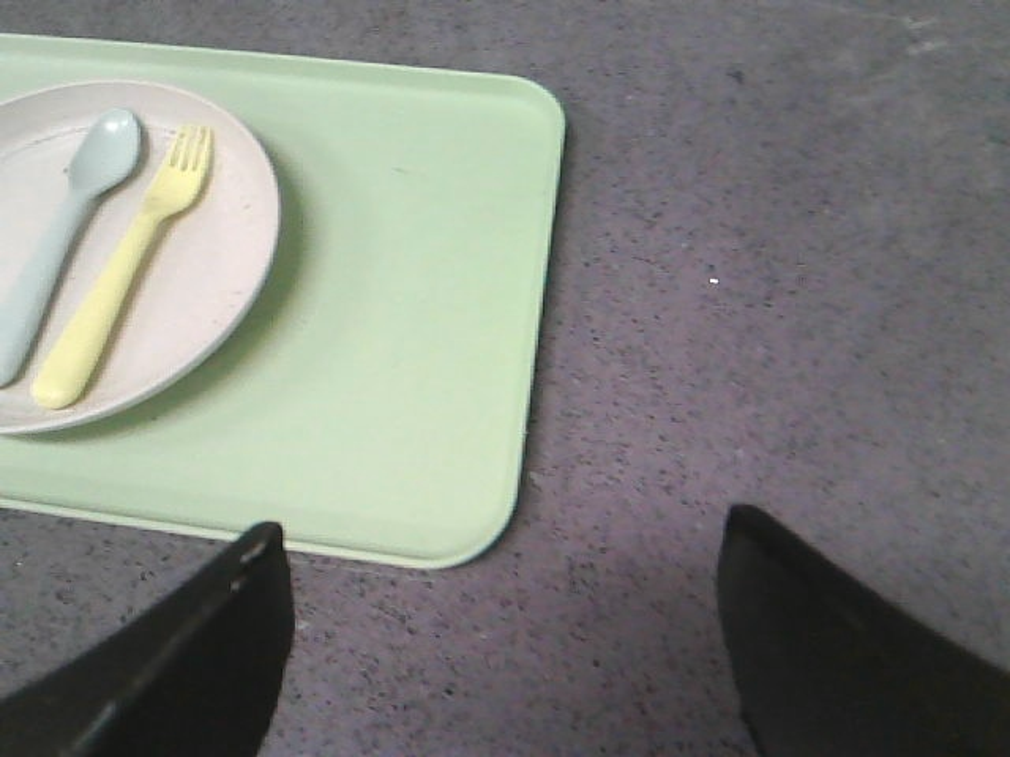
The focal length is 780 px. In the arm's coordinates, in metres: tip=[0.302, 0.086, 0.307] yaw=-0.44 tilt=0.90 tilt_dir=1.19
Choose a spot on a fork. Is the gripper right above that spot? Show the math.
Fork: at (71, 361)
Going straight down, the gripper lands at: (560, 721)
Error right in the image ≈ -0.205 m
Error up in the image ≈ 0.144 m
Image right, in the arm's axes = (cos(yaw), sin(yaw)) = (cos(-0.44), sin(-0.44)) = (0.905, -0.426)
Image up, in the arm's axes = (-sin(yaw), cos(yaw)) = (0.426, 0.905)
Move = error right * image right + error up * image up = -0.205 * (0.905, -0.426) + 0.144 * (0.426, 0.905) = (-0.124, 0.218) m
Goal = tip + move = (0.302, 0.086) + (-0.124, 0.218) = (0.178, 0.304) m
Length of the move = sqrt((-0.124)^2 + 0.218^2) = 0.251 m
Lined up (within 0.02 m)? 0.251 >= 0.02, so no
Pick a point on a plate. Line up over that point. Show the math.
Plate: at (209, 267)
Going straight down, the gripper lands at: (560, 721)
Error right in the image ≈ -0.155 m
Error up in the image ≈ 0.196 m
Image right, in the arm's axes = (cos(yaw), sin(yaw)) = (cos(-0.44), sin(-0.44)) = (0.905, -0.426)
Image up, in the arm's axes = (-sin(yaw), cos(yaw)) = (0.426, 0.905)
Move = error right * image right + error up * image up = -0.155 * (0.905, -0.426) + 0.196 * (0.426, 0.905) = (-0.057, 0.243) m
Goal = tip + move = (0.302, 0.086) + (-0.057, 0.243) = (0.245, 0.329) m
Length of the move = sqrt((-0.057)^2 + 0.243^2) = 0.250 m
Already lined up (within 0.02 m)? 0.250 >= 0.02, so no
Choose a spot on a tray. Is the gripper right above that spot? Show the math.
Tray: at (355, 418)
Going straight down, the gripper lands at: (560, 721)
Error right in the image ≈ -0.083 m
Error up in the image ≈ 0.119 m
Image right, in the arm's axes = (cos(yaw), sin(yaw)) = (cos(-0.44), sin(-0.44)) = (0.905, -0.426)
Image up, in the arm's axes = (-sin(yaw), cos(yaw)) = (0.426, 0.905)
Move = error right * image right + error up * image up = -0.083 * (0.905, -0.426) + 0.119 * (0.426, 0.905) = (-0.024, 0.143) m
Goal = tip + move = (0.302, 0.086) + (-0.024, 0.143) = (0.278, 0.229) m
Length of the move = sqrt((-0.024)^2 + 0.143^2) = 0.145 m
Lined up (within 0.02 m)? 0.145 >= 0.02, so no
